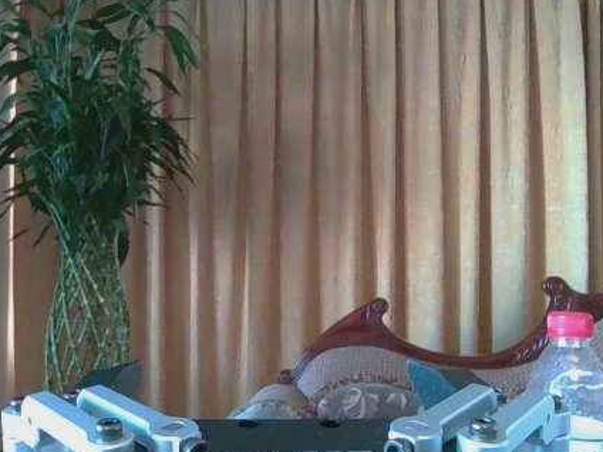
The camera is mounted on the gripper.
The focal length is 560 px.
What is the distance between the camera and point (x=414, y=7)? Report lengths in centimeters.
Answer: about 251.4cm
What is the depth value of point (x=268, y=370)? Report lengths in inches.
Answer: about 100.2in
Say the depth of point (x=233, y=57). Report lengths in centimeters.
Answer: about 262.1cm
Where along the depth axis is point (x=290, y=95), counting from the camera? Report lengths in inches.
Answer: about 101.4in
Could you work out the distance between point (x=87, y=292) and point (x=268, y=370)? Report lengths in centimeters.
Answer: about 97.8cm
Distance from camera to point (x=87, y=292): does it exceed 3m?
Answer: no
